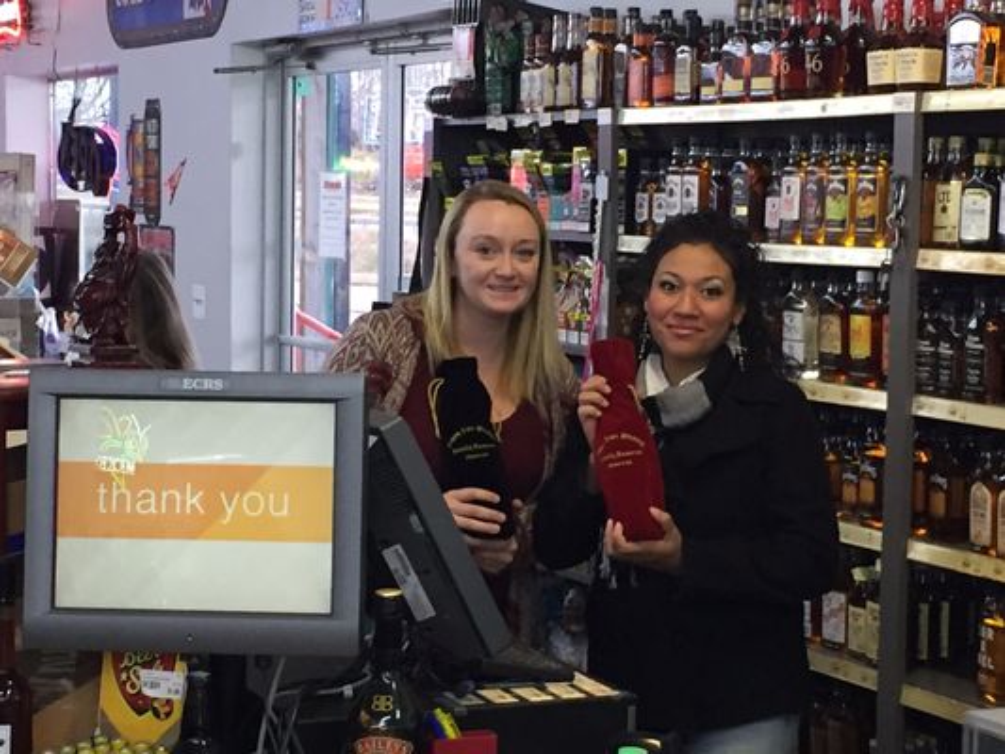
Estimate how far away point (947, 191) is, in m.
3.191
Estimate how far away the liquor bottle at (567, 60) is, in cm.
415.6
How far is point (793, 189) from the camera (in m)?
3.549
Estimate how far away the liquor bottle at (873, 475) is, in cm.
344.1
